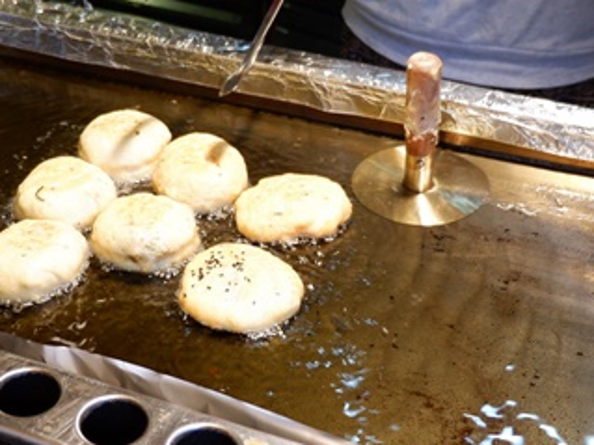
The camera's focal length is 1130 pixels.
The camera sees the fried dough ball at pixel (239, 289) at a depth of 99 cm.
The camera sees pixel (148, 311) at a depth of 103 cm.
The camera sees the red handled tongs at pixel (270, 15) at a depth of 112 cm.
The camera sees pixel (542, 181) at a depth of 114 cm.
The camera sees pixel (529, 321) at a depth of 100 cm.
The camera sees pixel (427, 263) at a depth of 106 cm.
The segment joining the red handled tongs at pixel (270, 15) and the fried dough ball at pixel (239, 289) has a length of 29 cm.
